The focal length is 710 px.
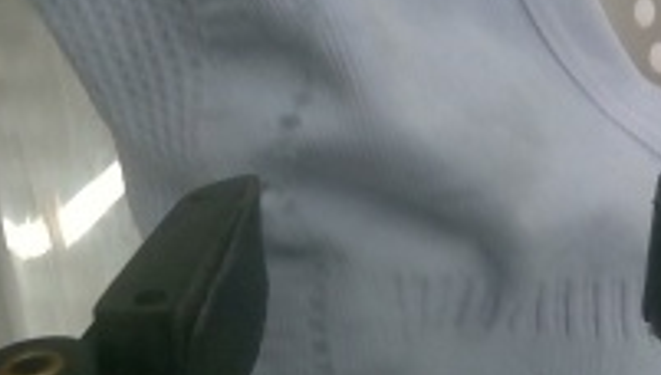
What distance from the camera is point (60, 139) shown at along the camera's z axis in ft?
0.643

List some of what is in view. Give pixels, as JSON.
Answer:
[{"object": "blue garment", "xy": [432, 87]}]

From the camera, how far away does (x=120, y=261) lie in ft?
0.632

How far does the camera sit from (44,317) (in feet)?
0.614

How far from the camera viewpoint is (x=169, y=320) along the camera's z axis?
68 mm

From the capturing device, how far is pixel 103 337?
0.227 feet

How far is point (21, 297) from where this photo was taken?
18.7 cm

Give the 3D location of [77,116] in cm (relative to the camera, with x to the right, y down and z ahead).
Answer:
(-6.8, -1.9, 19.8)

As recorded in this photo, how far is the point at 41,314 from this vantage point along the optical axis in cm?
18.7

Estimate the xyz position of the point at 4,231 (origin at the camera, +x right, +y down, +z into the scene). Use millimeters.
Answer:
(-83, 11, 189)

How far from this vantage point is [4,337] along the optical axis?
176mm
